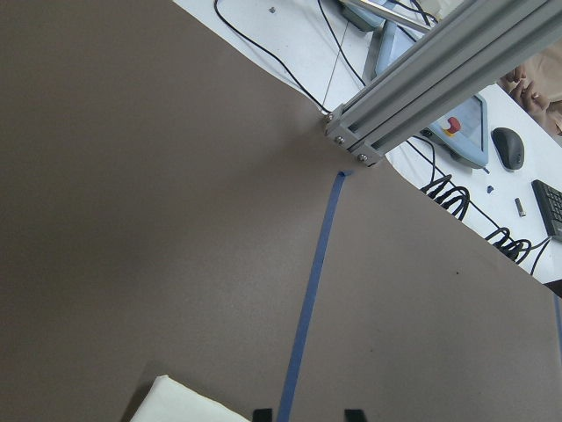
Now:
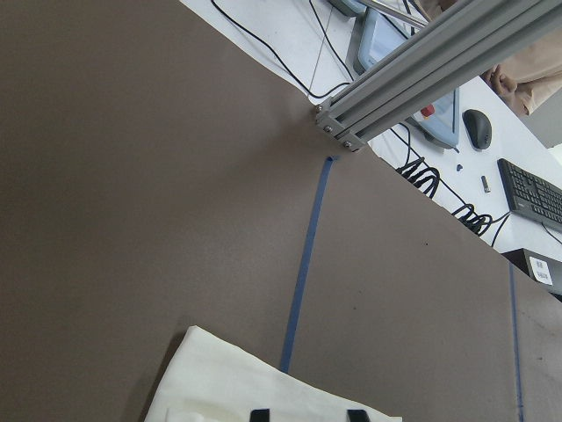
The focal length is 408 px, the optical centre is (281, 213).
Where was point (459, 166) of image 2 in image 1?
[490, 188]
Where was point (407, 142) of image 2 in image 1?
[432, 161]
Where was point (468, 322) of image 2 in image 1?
[510, 366]
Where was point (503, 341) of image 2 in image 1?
[552, 389]
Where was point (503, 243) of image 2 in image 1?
[544, 272]
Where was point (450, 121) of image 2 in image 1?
[479, 139]
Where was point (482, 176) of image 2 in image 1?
[516, 198]
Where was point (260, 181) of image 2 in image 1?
[257, 198]
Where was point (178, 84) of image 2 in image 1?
[163, 88]
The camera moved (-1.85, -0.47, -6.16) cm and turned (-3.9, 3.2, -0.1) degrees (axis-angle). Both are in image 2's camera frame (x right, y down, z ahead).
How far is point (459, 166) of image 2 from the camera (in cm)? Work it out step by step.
In image 1: (490, 188)
Lens distortion: small
With the camera's turn undone = (490, 188) rotated by (3.9, -3.2, 0.1) degrees = (463, 161)
Shift in y = 161 − 166 = -5 px, too small to triangulate
Depth by eye ≈ 91.5 cm
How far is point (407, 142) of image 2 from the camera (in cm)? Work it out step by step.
In image 1: (432, 161)
Lens distortion: small
With the camera's turn undone = (432, 161) rotated by (3.9, -3.2, 0.1) degrees = (408, 134)
Shift in y = 134 − 142 = -8 px, too small to triangulate
Depth by eye ≈ 79.6 cm
